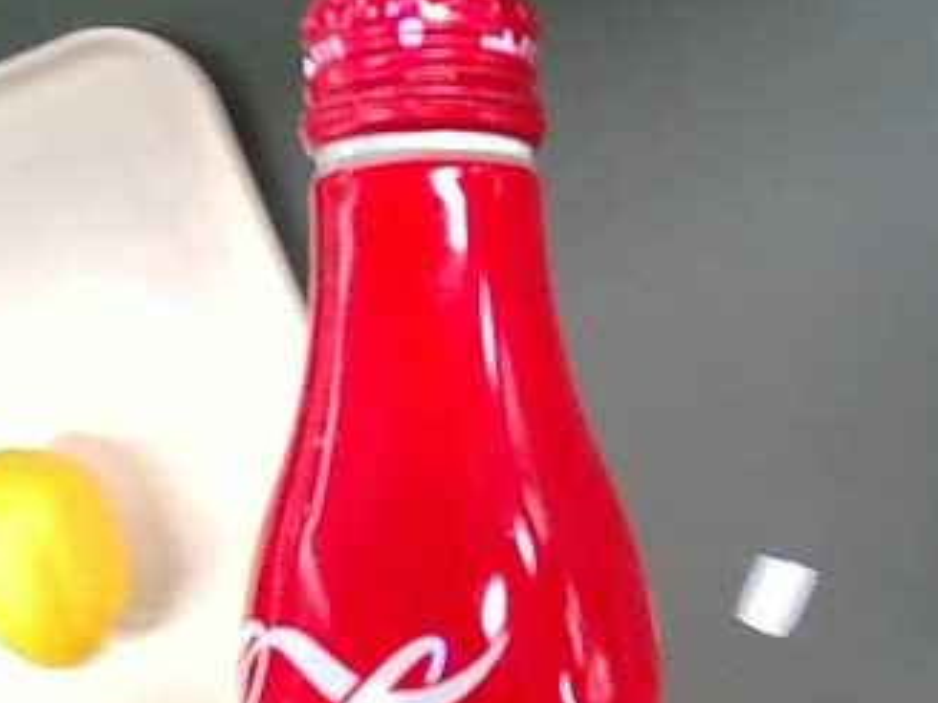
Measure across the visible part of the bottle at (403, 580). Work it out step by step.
Physical span: about 4.3 cm
Opposite edges: (255, 582), (642, 577)
Span in pixels = sqrt((642 - 255)^2 + (582 - 577)^2) = 387 px
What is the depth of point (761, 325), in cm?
40.3
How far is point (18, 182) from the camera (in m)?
0.384
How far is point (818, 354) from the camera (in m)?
0.407
